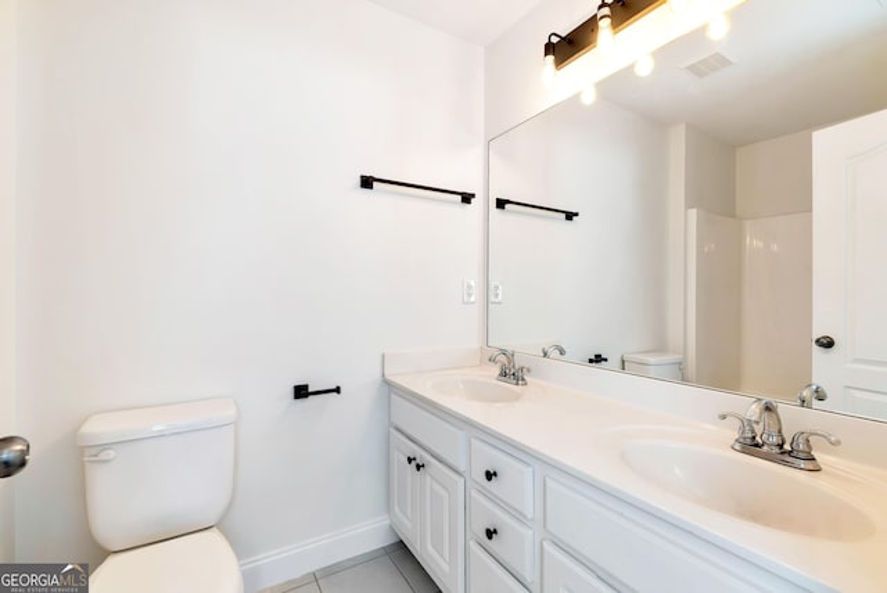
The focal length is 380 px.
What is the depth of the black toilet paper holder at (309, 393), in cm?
158.5
